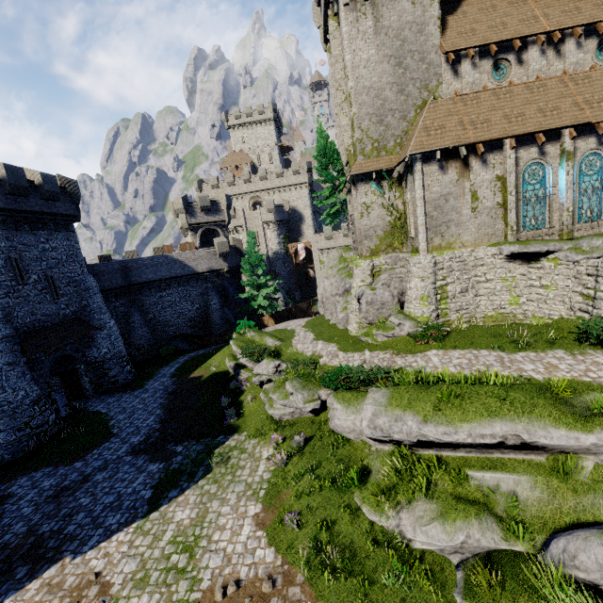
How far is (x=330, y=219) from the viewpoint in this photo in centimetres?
3138

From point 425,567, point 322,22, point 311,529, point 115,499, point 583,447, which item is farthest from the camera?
point 322,22

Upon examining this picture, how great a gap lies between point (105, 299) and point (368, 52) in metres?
29.8

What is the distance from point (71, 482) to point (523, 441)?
18.7 metres

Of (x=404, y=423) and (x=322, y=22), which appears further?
(x=322, y=22)

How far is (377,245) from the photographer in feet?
69.6

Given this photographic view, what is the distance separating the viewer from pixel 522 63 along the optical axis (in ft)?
60.6

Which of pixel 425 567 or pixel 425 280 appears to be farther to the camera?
pixel 425 280

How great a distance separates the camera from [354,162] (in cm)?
2016

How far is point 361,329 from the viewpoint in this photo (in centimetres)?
2067

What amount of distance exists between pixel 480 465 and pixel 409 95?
20795 millimetres

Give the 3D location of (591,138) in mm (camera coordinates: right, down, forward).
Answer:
(15810, -8869, 16453)

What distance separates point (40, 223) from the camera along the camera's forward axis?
2166 cm

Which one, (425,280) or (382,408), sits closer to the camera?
(382,408)

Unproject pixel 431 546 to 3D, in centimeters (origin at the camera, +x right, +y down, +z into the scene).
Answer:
(355, 667, 820)

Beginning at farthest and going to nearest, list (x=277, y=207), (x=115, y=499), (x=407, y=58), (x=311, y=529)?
(x=277, y=207) > (x=407, y=58) > (x=115, y=499) > (x=311, y=529)

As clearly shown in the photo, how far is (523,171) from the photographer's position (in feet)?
56.0

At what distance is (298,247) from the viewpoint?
51312 millimetres

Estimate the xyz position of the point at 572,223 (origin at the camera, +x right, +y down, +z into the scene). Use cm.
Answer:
(1554, -446, 1730)

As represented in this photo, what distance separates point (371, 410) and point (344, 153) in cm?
2072

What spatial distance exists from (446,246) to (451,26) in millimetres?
13935

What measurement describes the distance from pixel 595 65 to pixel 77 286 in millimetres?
37641

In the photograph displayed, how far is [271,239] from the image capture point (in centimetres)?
5303
